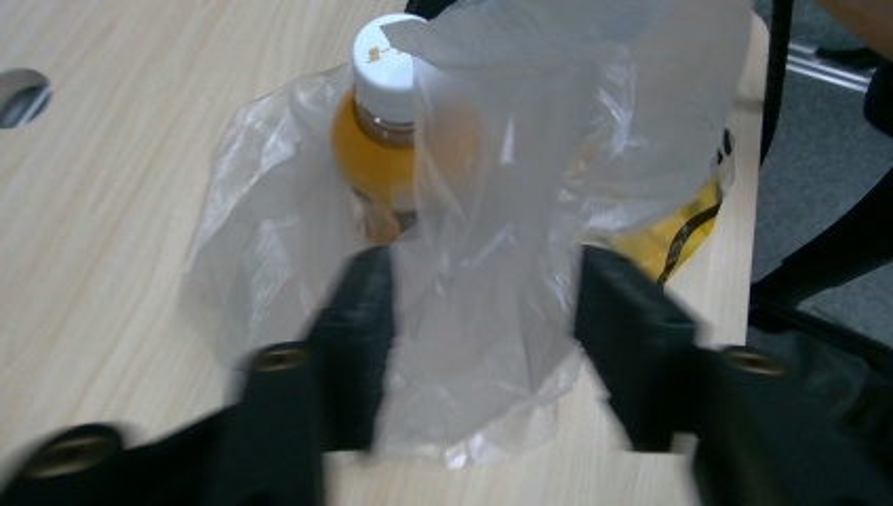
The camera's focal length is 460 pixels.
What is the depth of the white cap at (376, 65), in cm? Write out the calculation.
Physical size ≈ 1.8 cm
Edge pixels: (353, 63), (412, 69)
Size in the image = sqrt((412 - 353)^2 + (69 - 63)^2) = 59 px
Distance = focal length * physical size / size in the image = 460 * 1.8 / 59 = 14.0 cm
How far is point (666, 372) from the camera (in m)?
0.07
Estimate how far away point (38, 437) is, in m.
0.25
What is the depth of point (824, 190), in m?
1.05
